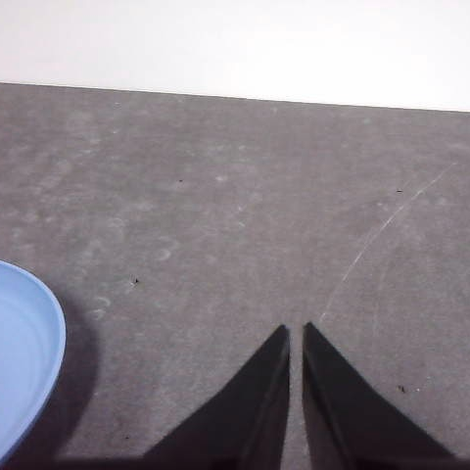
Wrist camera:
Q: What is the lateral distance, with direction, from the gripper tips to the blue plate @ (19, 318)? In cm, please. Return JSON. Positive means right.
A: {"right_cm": -16.4}
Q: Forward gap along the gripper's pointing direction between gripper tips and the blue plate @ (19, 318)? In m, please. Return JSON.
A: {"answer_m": 0.124}
